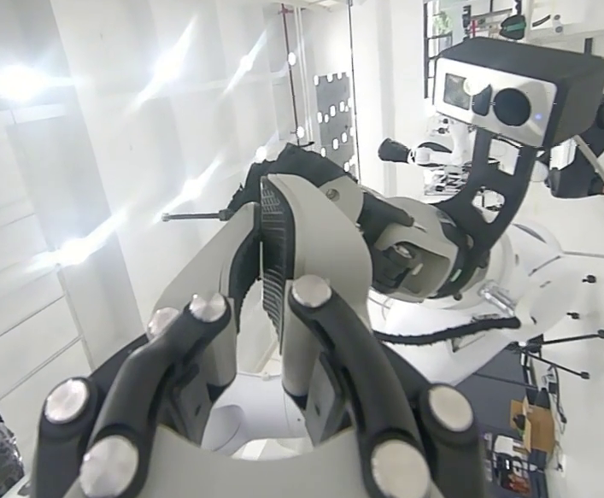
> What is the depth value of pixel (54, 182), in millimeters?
3492mm
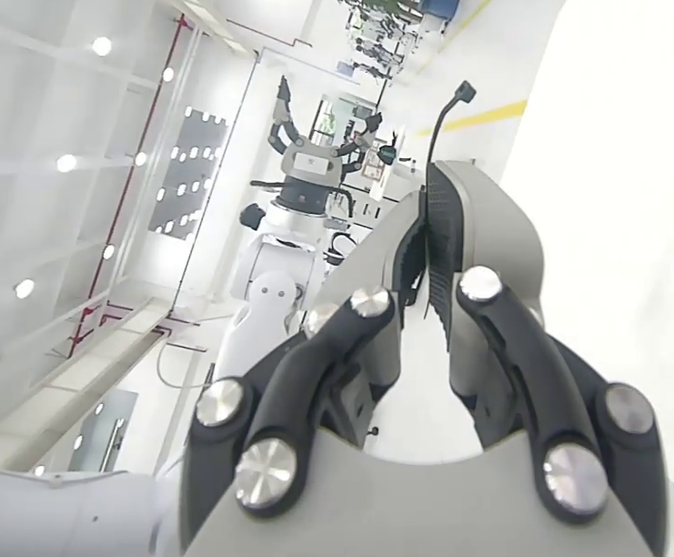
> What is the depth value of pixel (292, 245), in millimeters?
509mm
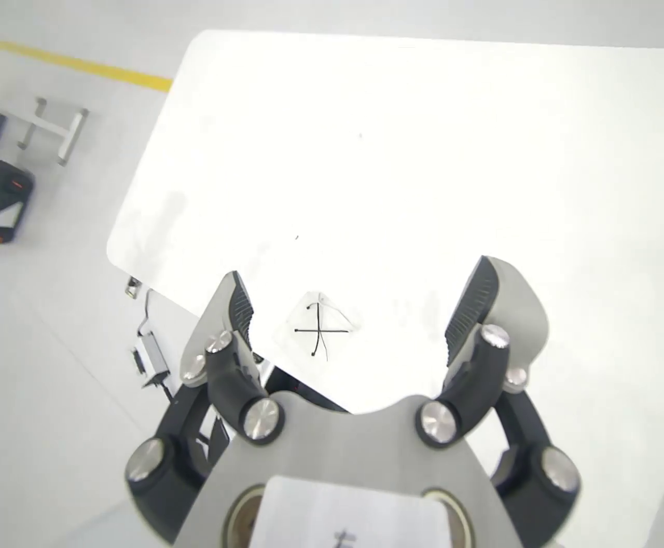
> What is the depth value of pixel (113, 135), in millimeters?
1697mm
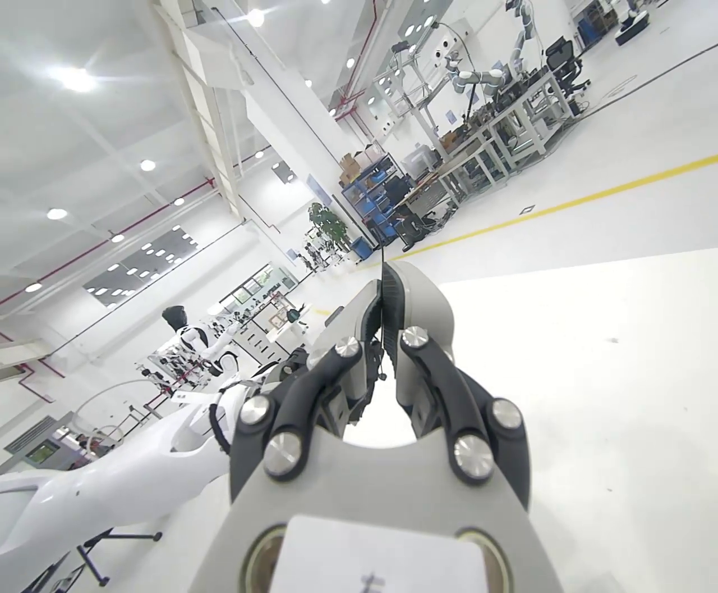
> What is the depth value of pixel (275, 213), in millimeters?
6427mm
